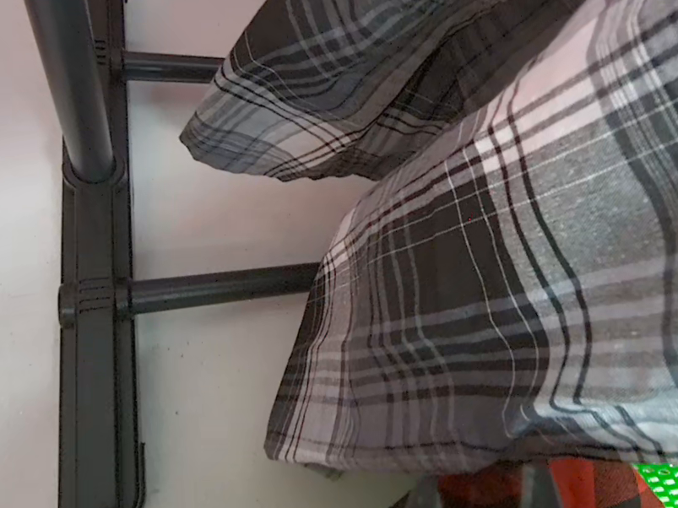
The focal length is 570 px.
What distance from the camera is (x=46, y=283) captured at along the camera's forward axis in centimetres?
38.9

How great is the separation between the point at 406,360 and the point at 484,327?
5.0 centimetres

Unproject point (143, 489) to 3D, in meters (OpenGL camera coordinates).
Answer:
(-0.104, -0.121, -0.359)

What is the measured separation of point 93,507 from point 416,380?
214 mm

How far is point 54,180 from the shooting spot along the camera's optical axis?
40.9cm

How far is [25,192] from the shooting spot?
40.3 cm

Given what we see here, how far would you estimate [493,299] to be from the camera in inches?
6.95

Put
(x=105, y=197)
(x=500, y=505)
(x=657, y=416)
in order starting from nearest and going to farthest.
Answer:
(x=657, y=416) < (x=500, y=505) < (x=105, y=197)

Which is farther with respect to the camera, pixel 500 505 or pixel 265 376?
pixel 265 376

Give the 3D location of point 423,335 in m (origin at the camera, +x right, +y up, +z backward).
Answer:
(0.033, -0.028, -0.213)

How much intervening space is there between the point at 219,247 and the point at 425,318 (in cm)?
23.6

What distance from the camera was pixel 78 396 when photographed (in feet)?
1.168

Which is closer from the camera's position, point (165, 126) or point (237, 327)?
point (237, 327)

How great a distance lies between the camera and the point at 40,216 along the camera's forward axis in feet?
1.314

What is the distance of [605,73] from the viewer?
12.3cm

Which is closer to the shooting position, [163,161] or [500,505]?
[500,505]

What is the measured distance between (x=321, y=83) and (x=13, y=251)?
0.231 meters

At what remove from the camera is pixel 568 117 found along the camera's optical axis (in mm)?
136

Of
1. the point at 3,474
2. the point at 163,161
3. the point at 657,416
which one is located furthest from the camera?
the point at 163,161

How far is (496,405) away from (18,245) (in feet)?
1.060

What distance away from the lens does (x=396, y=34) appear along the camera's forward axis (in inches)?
9.05

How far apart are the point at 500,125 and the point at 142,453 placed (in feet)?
0.965

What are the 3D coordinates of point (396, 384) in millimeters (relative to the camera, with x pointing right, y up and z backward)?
(26, -49, -235)
